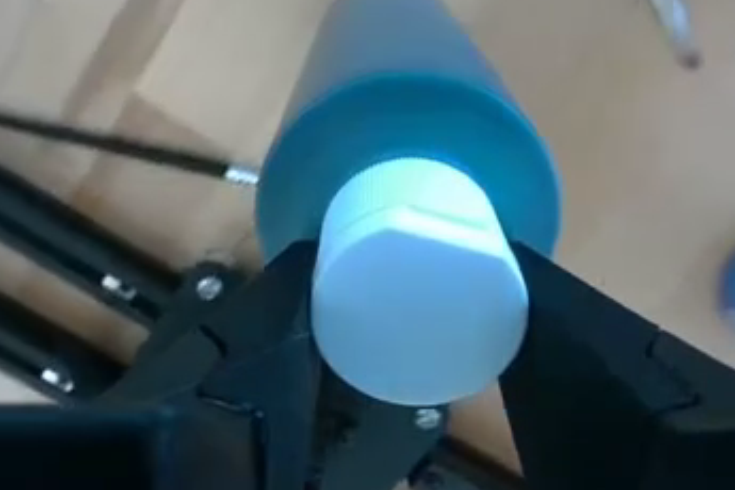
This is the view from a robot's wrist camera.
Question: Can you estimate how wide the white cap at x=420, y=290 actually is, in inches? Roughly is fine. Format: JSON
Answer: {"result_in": 1}

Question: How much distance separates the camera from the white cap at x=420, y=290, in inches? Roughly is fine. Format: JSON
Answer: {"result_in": 3}

